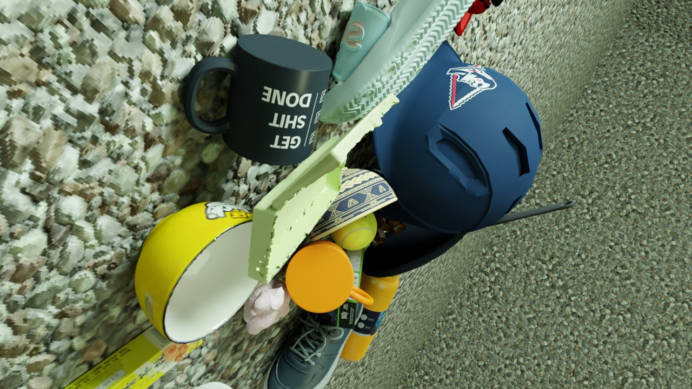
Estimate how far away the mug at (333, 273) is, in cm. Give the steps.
Edge pixels: (291, 298), (372, 298)
Physical span ≈ 9.9 cm
Span in the image = 372 - 291 = 81 px
Focal length ≈ 500 px
Depth = focal length · physical span / span in the image = 500 · 9.9 / 81 = 61.1 cm
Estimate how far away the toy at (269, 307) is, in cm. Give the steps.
Edge pixels: (243, 319), (288, 292)
Physical span ≈ 6.3 cm
Span in the image = √((288 - 243)² + (319 - 292)²) = 52 px
Depth = focal length · physical span / span in the image = 500 · 6.3 / 52 = 60.6 cm
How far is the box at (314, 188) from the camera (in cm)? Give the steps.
Edge pixels: (393, 94), (248, 275)
Physical span ≈ 20.0 cm
Span in the image = √((393 - 248)² + (275 - 94)²) = 232 px
Depth = focal length · physical span / span in the image = 500 · 20.0 / 232 = 43.1 cm
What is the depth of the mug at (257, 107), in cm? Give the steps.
Edge pixels: (183, 93), (325, 93)
Physical span ≈ 10.7 cm
Span in the image = 325 - 183 = 142 px
Depth = focal length · physical span / span in the image = 500 · 10.7 / 142 = 37.7 cm
